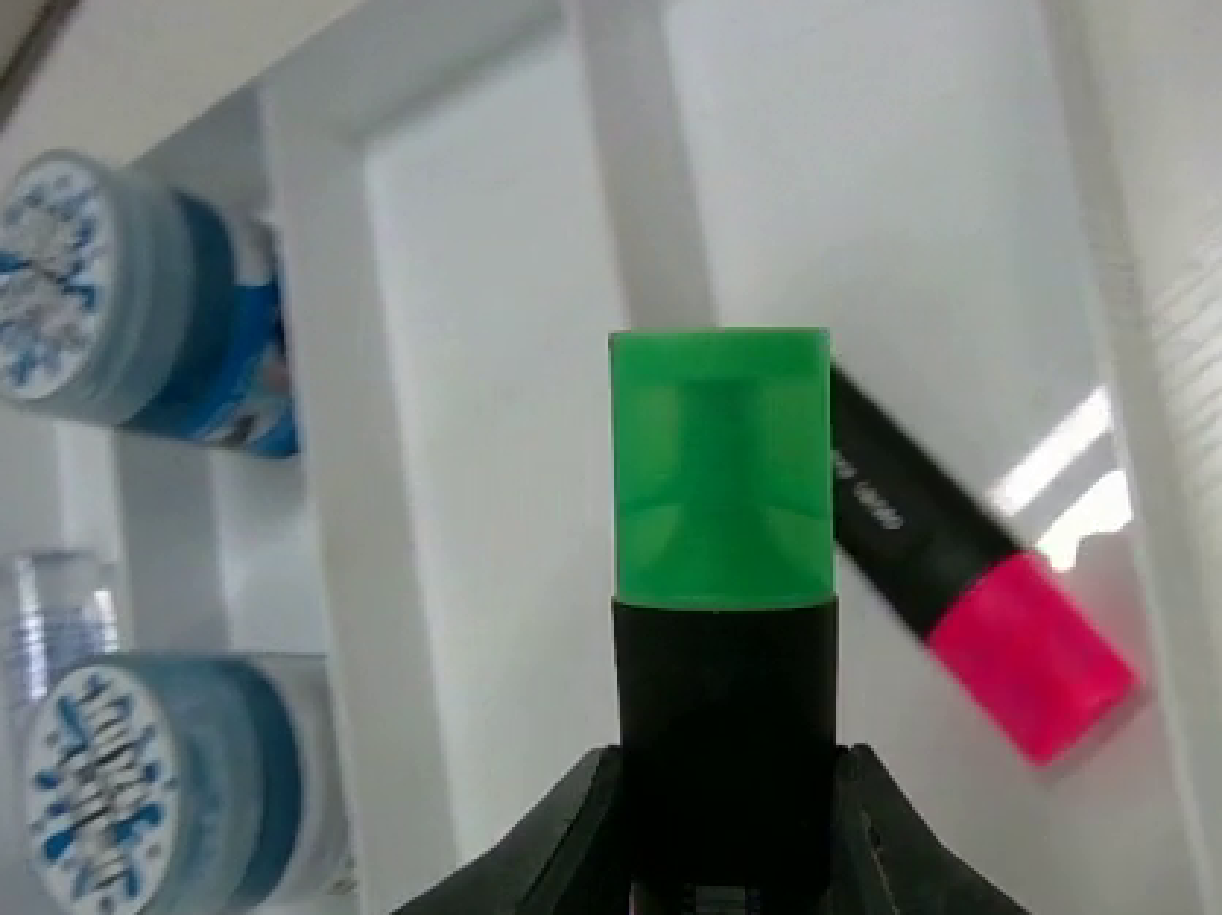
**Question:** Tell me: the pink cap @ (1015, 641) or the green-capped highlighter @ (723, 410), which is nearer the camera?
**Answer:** green-capped highlighter

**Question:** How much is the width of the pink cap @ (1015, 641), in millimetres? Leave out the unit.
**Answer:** 32

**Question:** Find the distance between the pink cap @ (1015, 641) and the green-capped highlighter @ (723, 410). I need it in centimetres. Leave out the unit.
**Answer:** 10.6

